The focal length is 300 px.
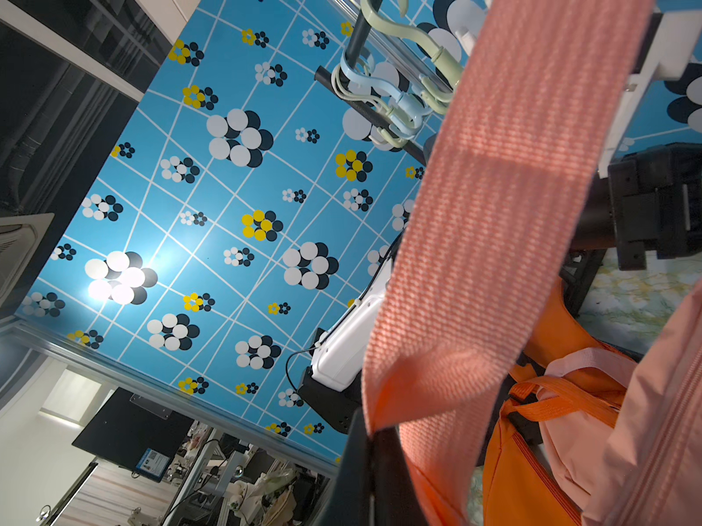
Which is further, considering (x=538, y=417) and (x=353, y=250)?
(x=353, y=250)

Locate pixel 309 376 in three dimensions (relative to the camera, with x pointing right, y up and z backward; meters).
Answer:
(-0.055, -0.146, -0.408)

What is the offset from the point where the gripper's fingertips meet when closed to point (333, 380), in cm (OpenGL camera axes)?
(-2.5, -9.7, -29.9)

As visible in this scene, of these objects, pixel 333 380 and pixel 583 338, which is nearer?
pixel 333 380

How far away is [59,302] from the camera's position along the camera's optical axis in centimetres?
73.9

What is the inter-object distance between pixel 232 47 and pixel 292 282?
555 millimetres

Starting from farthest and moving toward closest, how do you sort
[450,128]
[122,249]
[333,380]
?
1. [122,249]
2. [333,380]
3. [450,128]

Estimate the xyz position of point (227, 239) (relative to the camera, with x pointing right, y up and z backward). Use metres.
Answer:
(-0.319, 0.057, -0.776)

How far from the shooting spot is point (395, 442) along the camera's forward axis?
0.07 metres

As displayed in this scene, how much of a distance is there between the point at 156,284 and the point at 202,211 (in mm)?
212

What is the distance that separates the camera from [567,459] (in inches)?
17.08

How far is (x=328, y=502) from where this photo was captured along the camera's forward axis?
6.2 centimetres

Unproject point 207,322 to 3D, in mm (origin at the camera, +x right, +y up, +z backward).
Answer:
(-385, -150, -811)

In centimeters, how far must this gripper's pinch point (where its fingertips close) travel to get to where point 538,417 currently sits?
52.3

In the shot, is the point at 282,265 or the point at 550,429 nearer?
the point at 550,429

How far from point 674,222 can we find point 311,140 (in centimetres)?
70.8

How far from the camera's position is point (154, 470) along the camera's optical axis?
0.85 metres

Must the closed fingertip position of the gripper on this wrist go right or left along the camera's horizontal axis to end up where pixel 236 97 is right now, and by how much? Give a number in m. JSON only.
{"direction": "left", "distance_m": 0.278}

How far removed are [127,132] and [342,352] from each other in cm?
71.0

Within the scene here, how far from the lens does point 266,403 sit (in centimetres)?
88.1

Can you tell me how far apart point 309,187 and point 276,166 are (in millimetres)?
95

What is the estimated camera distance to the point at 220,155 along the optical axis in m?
0.73

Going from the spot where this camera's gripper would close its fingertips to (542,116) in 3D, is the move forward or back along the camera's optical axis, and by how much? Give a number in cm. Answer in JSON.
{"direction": "back", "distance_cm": 4.0}

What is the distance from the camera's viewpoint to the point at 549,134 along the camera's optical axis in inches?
2.21

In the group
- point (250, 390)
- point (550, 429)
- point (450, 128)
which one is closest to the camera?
point (450, 128)

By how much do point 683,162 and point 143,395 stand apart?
103.2cm

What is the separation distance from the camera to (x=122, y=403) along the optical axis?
2.821 ft
